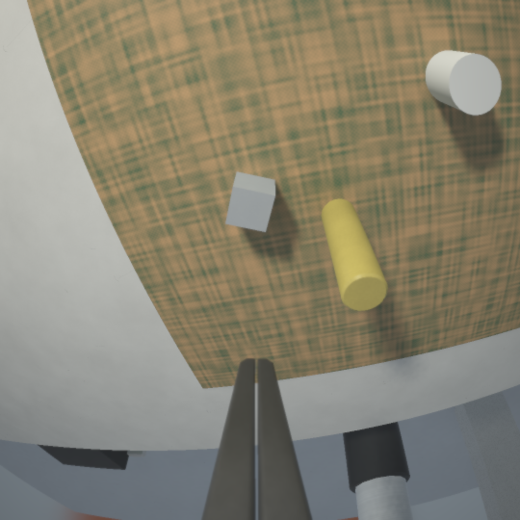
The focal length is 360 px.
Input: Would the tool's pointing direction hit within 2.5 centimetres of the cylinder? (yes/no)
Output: No
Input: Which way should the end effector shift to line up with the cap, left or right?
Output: Right
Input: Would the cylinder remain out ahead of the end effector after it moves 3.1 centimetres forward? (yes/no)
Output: Yes
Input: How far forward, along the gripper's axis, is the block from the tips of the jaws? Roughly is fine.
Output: 10 centimetres
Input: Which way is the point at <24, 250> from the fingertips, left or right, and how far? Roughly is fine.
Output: Left by 18 centimetres
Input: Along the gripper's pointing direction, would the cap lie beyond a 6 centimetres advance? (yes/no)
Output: Yes
